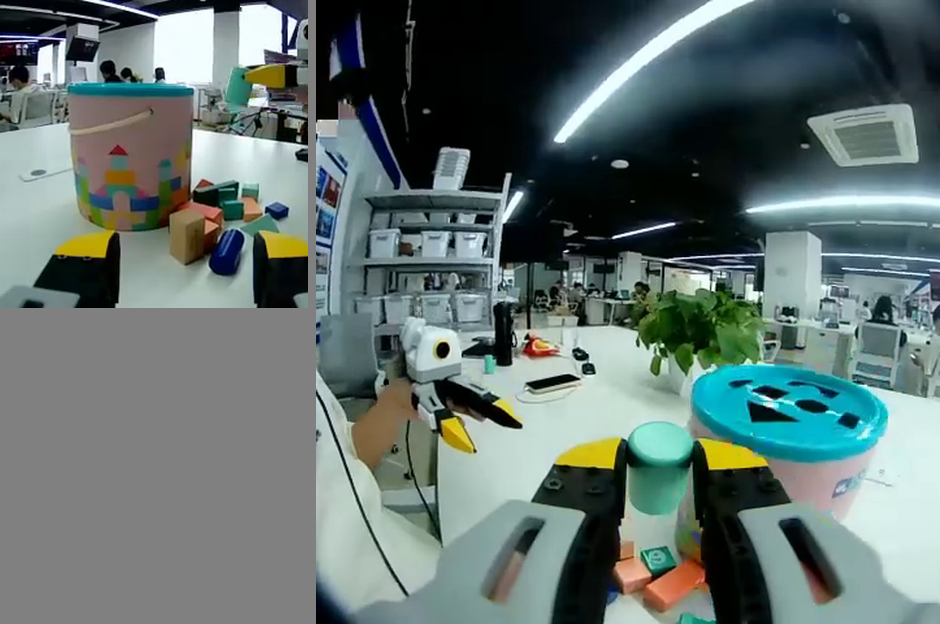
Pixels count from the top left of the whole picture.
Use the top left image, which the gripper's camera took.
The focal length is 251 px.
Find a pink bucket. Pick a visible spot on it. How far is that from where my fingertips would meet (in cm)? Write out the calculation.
Where the fingertips would meet: at (175, 221), depth ~ 12.4 cm
Pink bucket: at (130, 155), depth ~ 31.2 cm
Ahead = object depth - fingertip depth = 31.2 - 12.4 = 18.8 cm
Right of the fingertips ~ -6.1 cm
Down from the fingertips ~ -1.2 cm
Straight-line distance = sqrt(ahead**2 + right**2 + down**2) = sqrt(18.8**2 + (-6.1)**2 + (-1.2)**2) = 19.8 cm
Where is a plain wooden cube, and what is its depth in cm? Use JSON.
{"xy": [186, 234], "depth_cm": 25.8}
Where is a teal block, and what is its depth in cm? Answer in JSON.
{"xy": [239, 86], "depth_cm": 28.8}
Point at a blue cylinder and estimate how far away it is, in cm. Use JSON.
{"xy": [227, 252], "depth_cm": 24.8}
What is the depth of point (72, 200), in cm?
40.9
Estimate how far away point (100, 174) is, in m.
0.318
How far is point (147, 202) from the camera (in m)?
0.328
